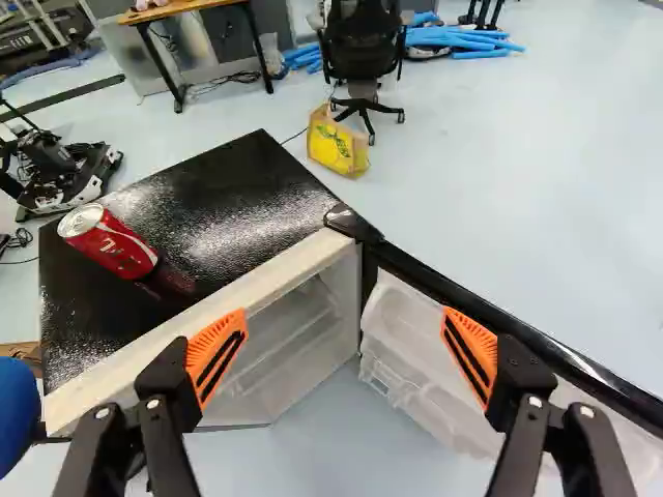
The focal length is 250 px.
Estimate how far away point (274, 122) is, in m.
2.098
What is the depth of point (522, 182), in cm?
155.5
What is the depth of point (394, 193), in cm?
156.4
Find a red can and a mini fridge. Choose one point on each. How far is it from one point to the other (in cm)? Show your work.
Red can: at (109, 242), depth ~ 30.2 cm
Mini fridge: at (280, 273), depth ~ 34.8 cm
Difference in the image plane ~ 20.6 cm
Depth difference = 34.8 - 30.2 = 4.6 cm
Straight-line distance = sqrt(difference in the image plane**2 + depth difference**2) = sqrt(20.6**2 + 4.6**2) = 21.1 cm
